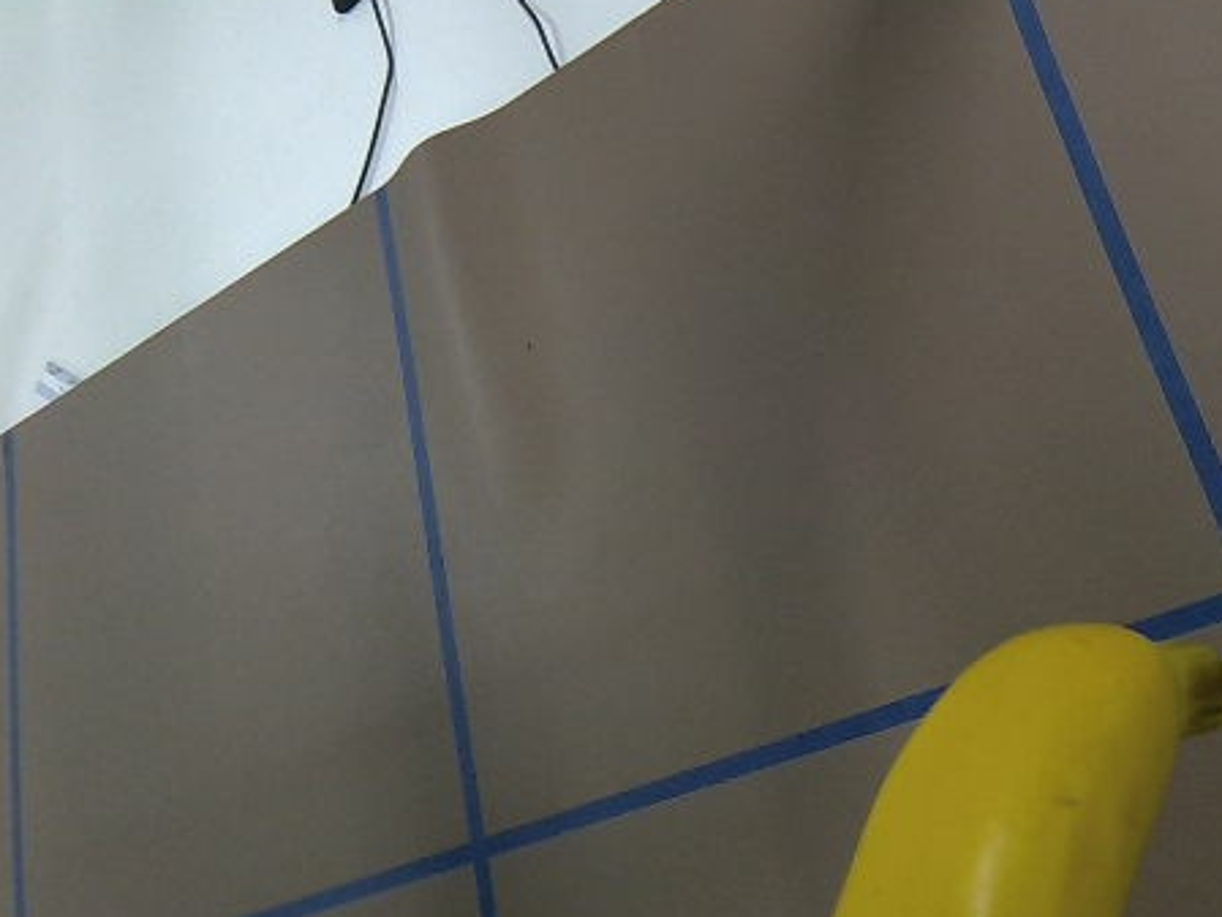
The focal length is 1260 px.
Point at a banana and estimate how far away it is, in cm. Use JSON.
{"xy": [1008, 831], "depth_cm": 14.3}
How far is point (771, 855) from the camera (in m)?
0.553
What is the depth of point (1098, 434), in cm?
51.5
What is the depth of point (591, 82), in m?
0.697
